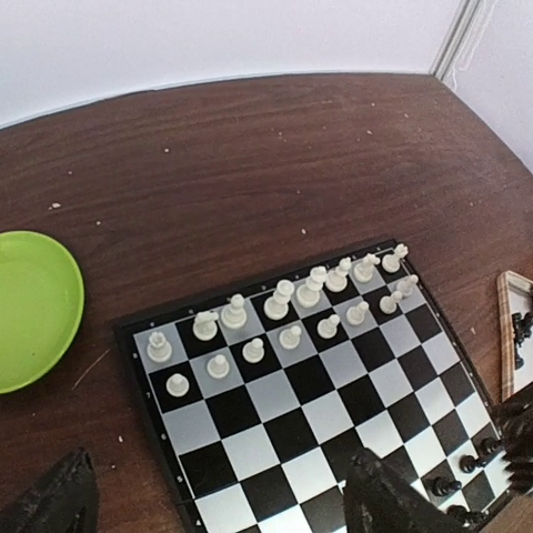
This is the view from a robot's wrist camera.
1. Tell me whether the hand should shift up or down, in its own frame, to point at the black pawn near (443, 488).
It's down in the gripper's frame.
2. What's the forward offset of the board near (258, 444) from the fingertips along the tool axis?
Something like 109 mm.
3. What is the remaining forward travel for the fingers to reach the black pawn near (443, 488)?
Around 72 mm forward.
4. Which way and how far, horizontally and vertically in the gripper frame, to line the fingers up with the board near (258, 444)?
Move 26 mm right and 119 mm down.
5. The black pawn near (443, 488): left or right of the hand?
Right, as far as I can tell.
